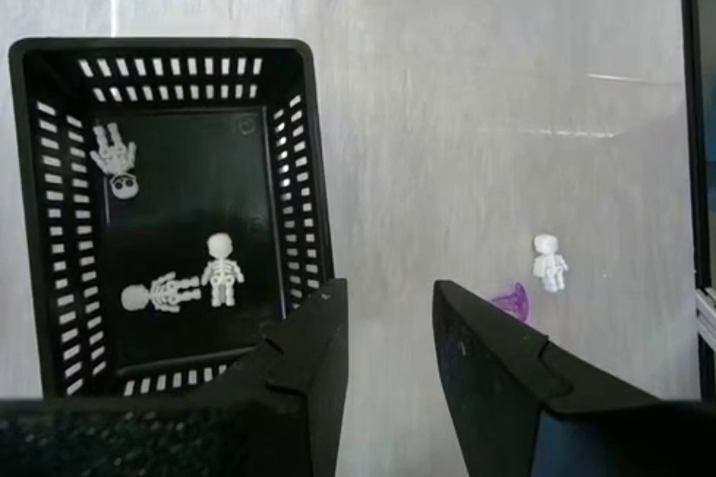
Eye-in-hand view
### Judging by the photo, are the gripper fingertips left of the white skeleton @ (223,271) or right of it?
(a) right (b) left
a

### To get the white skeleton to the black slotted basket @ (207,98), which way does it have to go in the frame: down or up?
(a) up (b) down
a

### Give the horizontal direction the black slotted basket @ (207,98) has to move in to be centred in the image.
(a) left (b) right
b

